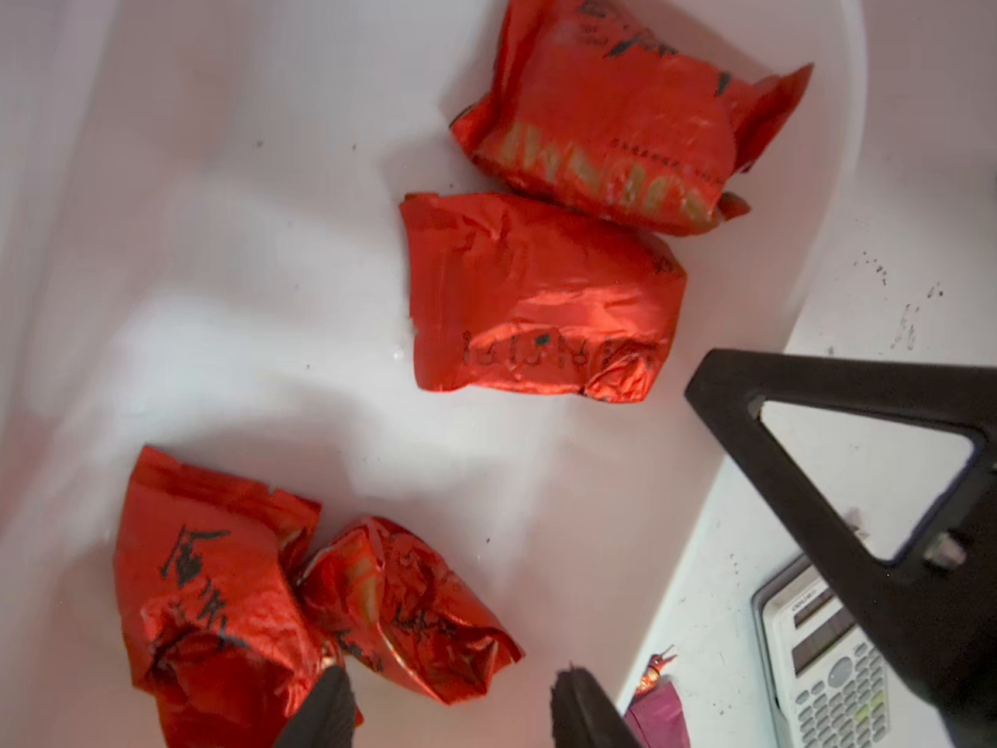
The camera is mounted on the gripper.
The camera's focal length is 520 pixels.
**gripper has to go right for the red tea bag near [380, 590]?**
nope

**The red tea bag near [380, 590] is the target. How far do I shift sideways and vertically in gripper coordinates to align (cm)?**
left by 2.0 cm; down by 2.2 cm

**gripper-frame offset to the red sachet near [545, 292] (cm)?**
right by 2.6 cm; up by 4.9 cm; forward by 7.9 cm

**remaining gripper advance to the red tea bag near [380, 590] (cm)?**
4.6 cm

